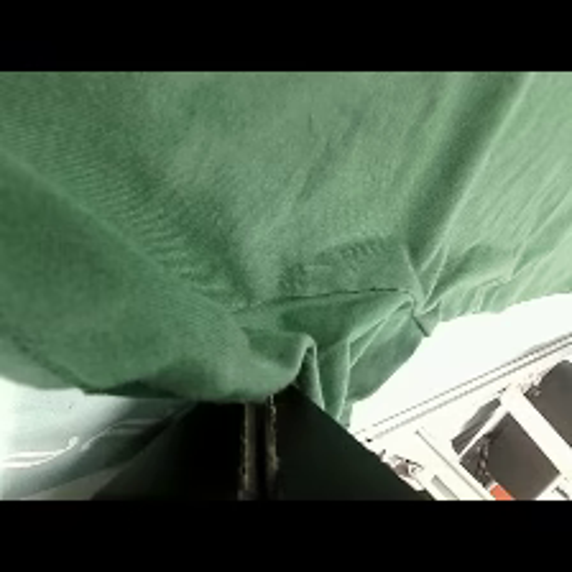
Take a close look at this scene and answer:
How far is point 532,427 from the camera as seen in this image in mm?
506

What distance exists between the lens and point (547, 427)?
0.498m

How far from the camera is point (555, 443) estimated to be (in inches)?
19.35
